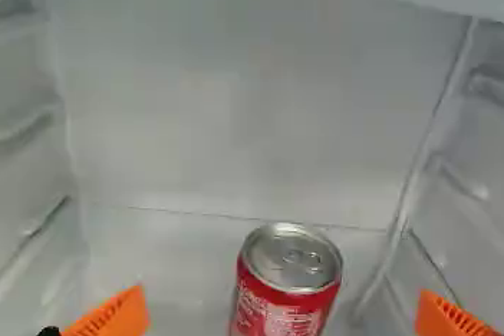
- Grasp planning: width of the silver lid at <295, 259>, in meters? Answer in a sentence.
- A gripper closing on the silver lid at <295, 259> needs an opening of about 0.054 m.
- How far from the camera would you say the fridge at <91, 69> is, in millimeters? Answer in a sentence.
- The distance between the lens and the fridge at <91, 69> is 311 mm.
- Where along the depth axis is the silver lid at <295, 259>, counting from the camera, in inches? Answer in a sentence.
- Seen from the camera, the silver lid at <295, 259> lies at a depth of 7.3 in.
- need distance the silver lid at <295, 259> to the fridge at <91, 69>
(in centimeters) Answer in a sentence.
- The direct distance between the silver lid at <295, 259> and the fridge at <91, 69> works out to 27.3 cm.
